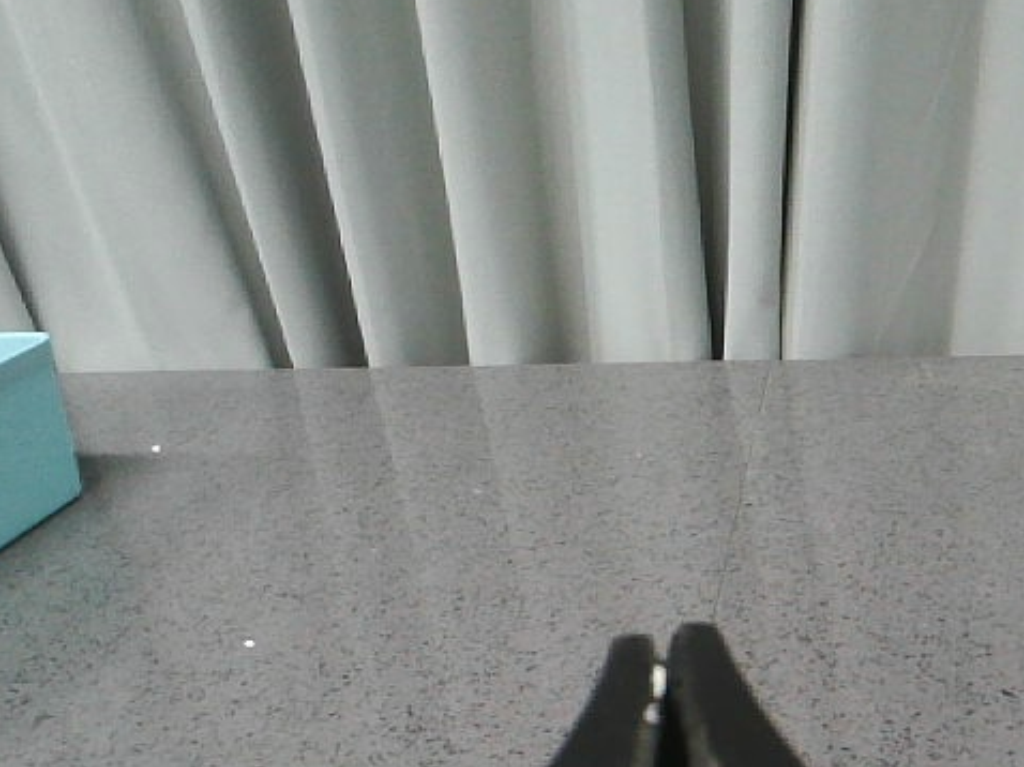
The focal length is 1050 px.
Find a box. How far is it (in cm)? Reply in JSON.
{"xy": [20, 446], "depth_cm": 60.3}
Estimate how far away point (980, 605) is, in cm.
47.1
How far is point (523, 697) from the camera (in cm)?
44.3
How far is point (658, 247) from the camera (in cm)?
74.1
